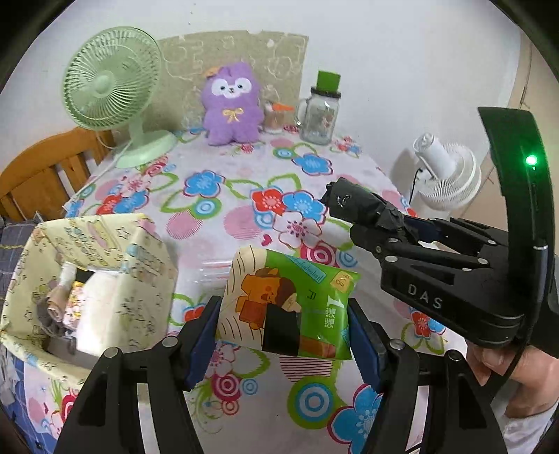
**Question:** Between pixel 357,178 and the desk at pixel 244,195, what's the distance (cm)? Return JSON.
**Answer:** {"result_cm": 23.4}

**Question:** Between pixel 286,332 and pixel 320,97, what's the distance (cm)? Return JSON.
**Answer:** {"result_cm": 48.6}

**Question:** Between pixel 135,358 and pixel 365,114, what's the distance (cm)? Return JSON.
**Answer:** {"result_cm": 76.4}

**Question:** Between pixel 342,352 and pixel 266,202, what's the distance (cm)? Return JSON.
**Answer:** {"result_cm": 26.7}

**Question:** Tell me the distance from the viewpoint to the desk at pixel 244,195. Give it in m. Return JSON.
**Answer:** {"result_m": 0.333}

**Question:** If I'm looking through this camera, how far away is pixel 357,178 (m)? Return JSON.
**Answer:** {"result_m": 0.408}

